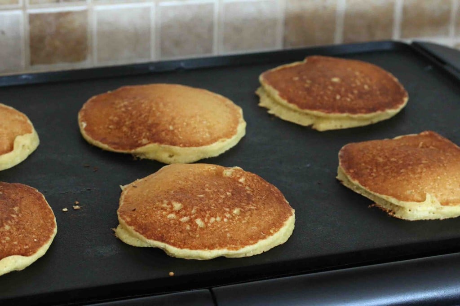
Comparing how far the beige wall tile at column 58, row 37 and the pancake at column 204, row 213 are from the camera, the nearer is the pancake.
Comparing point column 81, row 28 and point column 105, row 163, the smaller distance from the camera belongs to point column 105, row 163.
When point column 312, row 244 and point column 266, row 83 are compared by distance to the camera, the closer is point column 312, row 244.
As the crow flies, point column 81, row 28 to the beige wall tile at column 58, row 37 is 2.2 centimetres.
